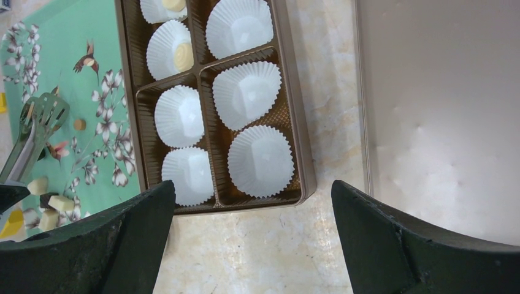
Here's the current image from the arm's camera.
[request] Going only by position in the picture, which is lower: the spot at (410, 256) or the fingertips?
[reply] the spot at (410, 256)
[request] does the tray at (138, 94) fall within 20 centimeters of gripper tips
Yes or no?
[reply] no
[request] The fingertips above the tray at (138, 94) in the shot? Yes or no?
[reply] no
